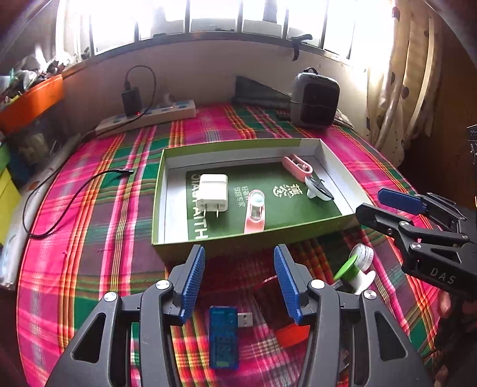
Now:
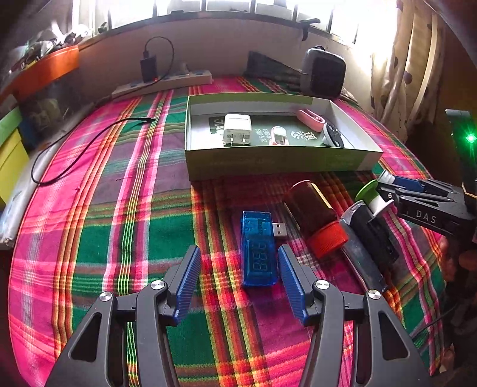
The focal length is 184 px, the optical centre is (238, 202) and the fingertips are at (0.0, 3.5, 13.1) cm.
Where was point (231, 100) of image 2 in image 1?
[209, 150]
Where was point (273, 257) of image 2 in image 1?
[236, 349]
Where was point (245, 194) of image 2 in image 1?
[217, 279]
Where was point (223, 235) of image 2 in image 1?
[194, 322]
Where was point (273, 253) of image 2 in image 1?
[236, 345]
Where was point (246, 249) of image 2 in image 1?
[212, 341]
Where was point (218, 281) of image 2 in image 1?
[191, 360]
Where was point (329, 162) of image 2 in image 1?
[309, 232]
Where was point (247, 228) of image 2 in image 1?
[214, 321]
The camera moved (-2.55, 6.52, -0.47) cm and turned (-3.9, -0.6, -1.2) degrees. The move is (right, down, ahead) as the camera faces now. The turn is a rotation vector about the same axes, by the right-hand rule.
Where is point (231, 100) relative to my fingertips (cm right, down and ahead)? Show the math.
In image 1: (209, 150)
Lens distortion: too large to triangulate
Estimated depth ~ 24.6 cm
Right of the camera ~ -1.0 cm
Down from the camera ~ -15.4 cm
From the fingertips = (right, down, depth) - fingertips = (-1.0, -15.4, 24.6) - (0.0, 3.5, 13.1) = (-1.0, -18.9, 11.5) cm
Between the fingers? no
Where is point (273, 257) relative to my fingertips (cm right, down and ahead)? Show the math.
In image 1: (236, 349)
Lens distortion: too large to triangulate
Estimated depth ~ 11.6 cm
Right of the camera ~ 2.3 cm
Down from the camera ~ 3.7 cm
From the fingertips = (right, down, depth) - fingertips = (2.3, 3.7, 11.6) - (0.0, 3.5, 13.1) = (2.3, 0.2, -1.5) cm
Between the fingers? maybe
